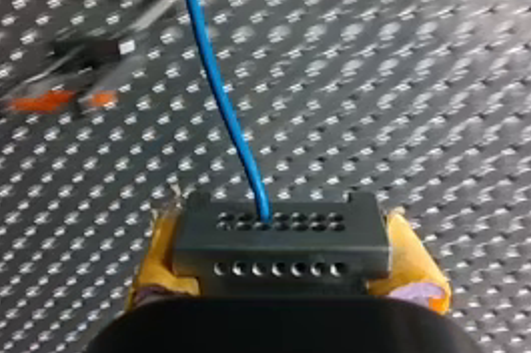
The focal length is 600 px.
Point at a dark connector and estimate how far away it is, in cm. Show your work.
Location: (279, 233)
Endpoints: (173, 243), (387, 245)
Apparent size = sqrt((387 - 173)^2 + (245 - 243)^2) = 214 px
Real size ≈ 4.1 cm
Depth = focal length * real size / apparent size = 600 * 4.1 / 214 = 11.5 cm
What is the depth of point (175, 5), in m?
0.325
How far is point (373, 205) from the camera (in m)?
0.126
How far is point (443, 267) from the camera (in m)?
0.386
